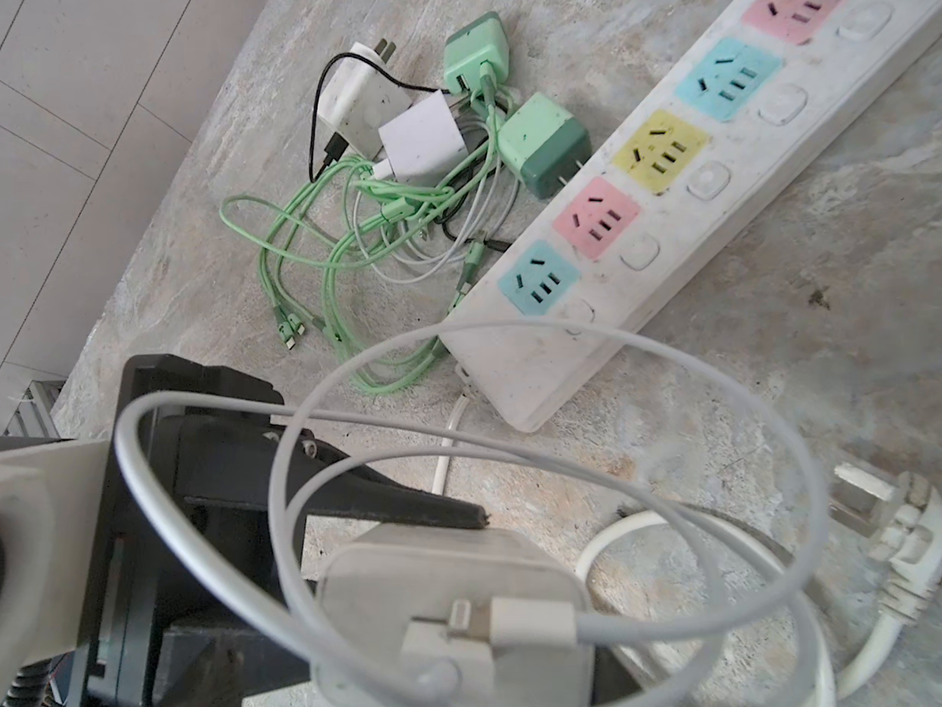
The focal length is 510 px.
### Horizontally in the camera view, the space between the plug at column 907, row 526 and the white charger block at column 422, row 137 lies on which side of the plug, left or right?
left

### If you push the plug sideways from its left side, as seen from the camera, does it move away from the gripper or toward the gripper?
away from the gripper

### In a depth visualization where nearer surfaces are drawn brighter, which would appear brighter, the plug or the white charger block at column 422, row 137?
the plug

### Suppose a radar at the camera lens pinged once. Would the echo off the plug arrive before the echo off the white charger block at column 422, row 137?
yes

